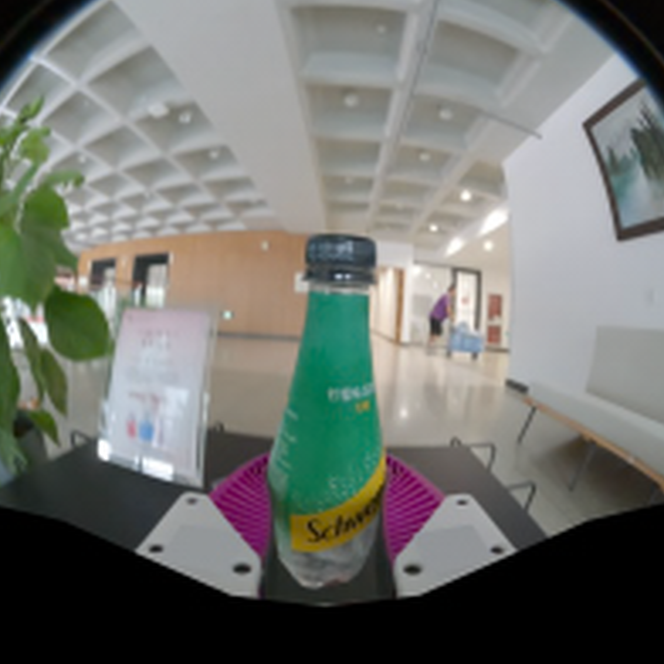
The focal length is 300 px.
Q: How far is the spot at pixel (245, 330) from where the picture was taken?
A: 7.146 meters
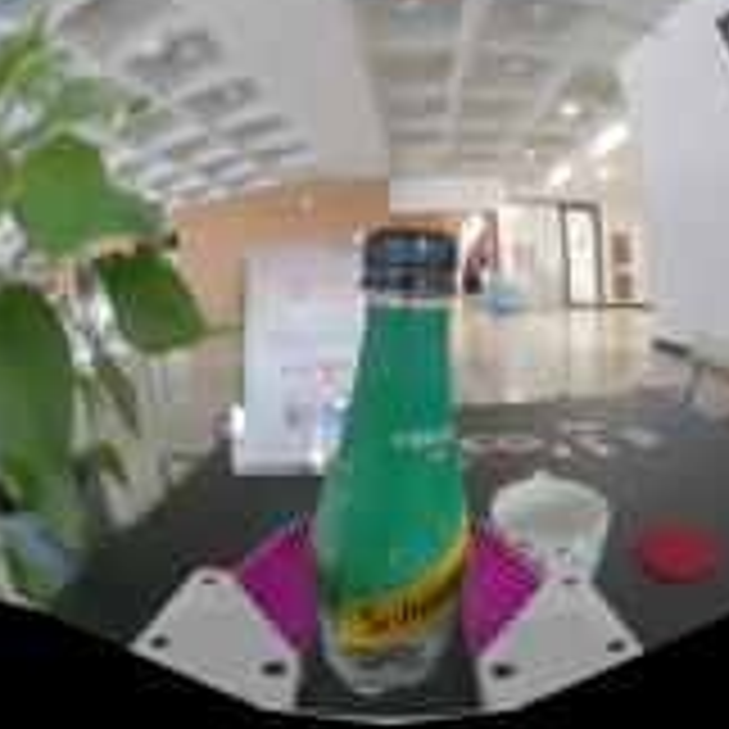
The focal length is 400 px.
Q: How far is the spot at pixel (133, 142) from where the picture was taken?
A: 3.861 meters
